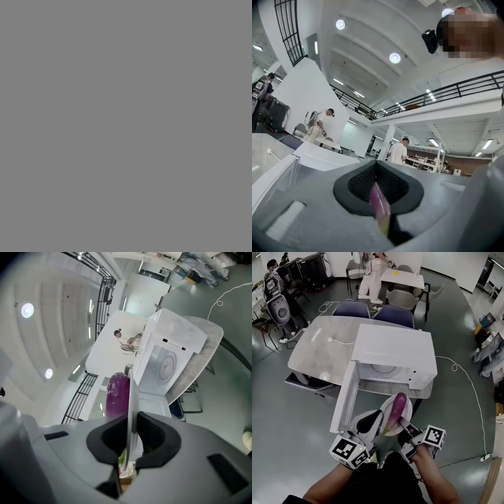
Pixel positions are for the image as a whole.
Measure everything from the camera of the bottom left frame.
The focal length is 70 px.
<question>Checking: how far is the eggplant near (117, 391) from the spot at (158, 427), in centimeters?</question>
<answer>They're about 6.9 cm apart.</answer>
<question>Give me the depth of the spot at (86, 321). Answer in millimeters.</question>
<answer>Close to 4203 mm.</answer>
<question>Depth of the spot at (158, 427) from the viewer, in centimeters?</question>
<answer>Around 6.2 cm.</answer>
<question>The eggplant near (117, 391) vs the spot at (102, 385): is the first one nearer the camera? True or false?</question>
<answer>true</answer>
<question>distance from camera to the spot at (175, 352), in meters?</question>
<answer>Somewhere near 0.285 m.</answer>
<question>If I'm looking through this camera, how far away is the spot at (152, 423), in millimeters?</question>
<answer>Looks like 70 mm.</answer>
